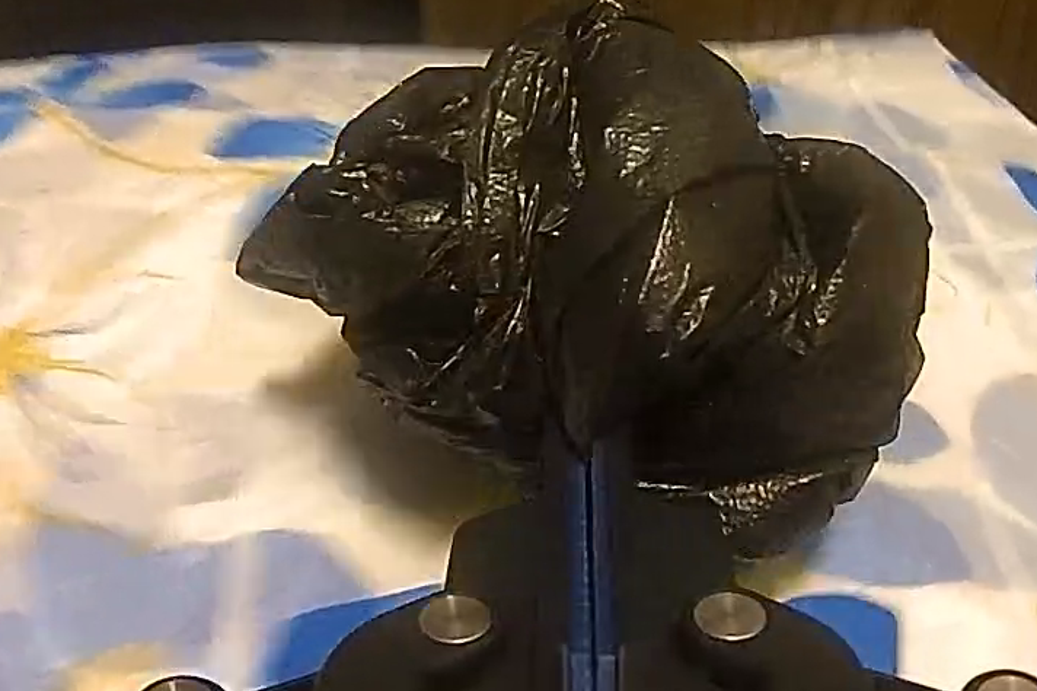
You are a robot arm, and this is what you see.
Operator: In this picture, how far from the camera is the blue-flowered cloth? Report lengths in mm. A rough figure will do. Write numbers in words.
Robot: one hundred twenty-seven millimetres
Operator: the crumpled black plastic bag how wide
Report lengths in mm. A rough figure will do. Write numbers in words.
Robot: sixty-nine millimetres
Operator: What's the depth of the crumpled black plastic bag in this frame? Report lengths in mm. A rough figure will do. Write numbers in words.
Robot: one hundred nineteen millimetres
